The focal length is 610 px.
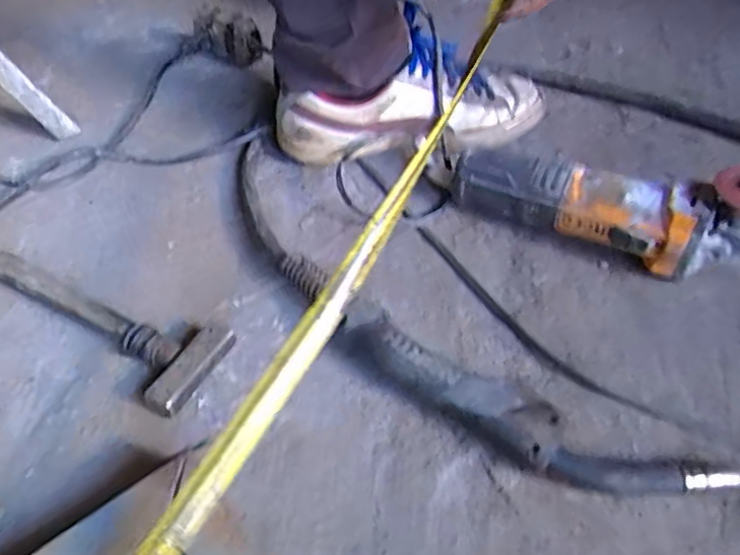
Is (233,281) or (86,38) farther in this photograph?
(86,38)

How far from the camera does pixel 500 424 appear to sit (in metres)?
0.413

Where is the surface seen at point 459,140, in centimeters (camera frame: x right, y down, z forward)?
(9.0, -13.9, 64.6)

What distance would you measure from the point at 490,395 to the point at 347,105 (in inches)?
12.59

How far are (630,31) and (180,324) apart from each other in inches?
30.58

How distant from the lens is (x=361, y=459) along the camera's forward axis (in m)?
0.422

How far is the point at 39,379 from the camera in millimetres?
459

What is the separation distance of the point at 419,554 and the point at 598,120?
561mm

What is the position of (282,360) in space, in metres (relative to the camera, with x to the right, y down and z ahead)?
(-0.050, 0.048, 0.346)

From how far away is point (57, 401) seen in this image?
44.5cm

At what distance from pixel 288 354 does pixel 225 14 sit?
581 millimetres

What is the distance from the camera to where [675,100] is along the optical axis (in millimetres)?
726

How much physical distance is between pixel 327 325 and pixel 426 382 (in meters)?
0.111

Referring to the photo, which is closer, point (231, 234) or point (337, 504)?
point (337, 504)

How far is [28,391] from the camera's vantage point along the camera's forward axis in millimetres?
451

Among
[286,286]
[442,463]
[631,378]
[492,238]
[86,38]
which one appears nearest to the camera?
[442,463]

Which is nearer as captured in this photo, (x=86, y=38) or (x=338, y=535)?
(x=338, y=535)

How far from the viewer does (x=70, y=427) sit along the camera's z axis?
0.429 meters

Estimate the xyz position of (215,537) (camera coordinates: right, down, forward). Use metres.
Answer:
(-0.090, 0.151, 0.341)

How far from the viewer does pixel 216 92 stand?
2.462 feet

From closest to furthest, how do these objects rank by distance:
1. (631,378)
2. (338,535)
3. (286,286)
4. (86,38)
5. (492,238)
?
(338,535)
(631,378)
(286,286)
(492,238)
(86,38)

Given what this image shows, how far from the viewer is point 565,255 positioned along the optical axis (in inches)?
22.41

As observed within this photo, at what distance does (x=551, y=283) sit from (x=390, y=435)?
0.688 ft
